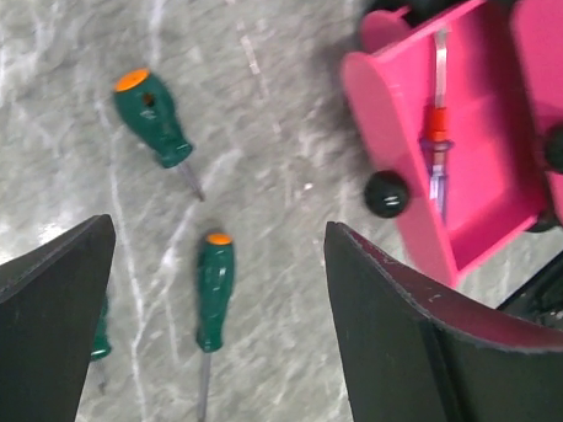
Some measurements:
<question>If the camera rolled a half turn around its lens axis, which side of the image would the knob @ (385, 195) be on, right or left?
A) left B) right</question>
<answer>A</answer>
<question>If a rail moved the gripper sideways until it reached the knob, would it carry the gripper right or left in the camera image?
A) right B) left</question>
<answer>A</answer>
